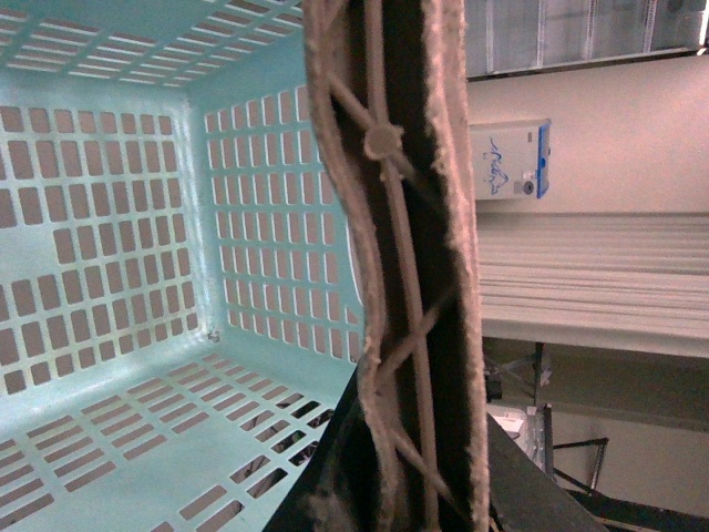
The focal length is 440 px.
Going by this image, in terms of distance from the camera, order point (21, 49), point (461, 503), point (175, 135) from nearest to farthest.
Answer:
point (461, 503) → point (21, 49) → point (175, 135)

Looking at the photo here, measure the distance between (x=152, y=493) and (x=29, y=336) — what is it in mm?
135

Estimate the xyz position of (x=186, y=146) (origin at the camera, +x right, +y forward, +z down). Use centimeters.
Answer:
(-12.9, 33.9, -9.6)

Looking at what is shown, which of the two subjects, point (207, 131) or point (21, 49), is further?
point (207, 131)

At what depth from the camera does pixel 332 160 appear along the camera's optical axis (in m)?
0.074

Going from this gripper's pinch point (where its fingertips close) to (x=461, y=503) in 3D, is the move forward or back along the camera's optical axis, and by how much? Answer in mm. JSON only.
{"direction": "back", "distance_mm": 30}

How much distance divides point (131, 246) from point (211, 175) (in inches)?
3.15

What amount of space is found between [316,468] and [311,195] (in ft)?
0.807

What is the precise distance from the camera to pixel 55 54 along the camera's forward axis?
0.801ft

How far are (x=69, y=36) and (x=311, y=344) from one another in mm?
234

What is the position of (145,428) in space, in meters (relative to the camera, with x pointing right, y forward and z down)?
(-0.135, 0.284, 0.101)

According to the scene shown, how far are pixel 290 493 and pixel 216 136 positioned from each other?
0.315 m

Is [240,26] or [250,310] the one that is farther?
[250,310]

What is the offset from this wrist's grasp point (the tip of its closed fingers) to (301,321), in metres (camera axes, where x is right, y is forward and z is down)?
(-0.049, 0.229, 0.019)

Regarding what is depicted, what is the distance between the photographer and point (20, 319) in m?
0.278

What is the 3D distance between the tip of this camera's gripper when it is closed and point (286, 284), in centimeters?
23.8

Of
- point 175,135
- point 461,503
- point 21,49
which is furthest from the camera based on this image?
point 175,135

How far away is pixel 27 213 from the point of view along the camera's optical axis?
0.273 metres

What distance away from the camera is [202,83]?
1.043 feet

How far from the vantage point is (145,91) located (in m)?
0.310

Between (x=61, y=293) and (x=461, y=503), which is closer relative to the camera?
(x=461, y=503)

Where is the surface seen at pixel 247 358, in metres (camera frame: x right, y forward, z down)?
(-0.087, 0.359, 0.071)

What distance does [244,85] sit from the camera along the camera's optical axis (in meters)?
0.303

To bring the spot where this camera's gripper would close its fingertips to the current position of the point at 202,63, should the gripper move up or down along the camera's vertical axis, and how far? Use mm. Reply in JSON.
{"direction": "up", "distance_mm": 156}

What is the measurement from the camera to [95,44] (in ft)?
0.790

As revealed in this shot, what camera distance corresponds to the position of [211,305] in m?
0.373

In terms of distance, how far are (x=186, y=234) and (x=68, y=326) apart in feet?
0.345
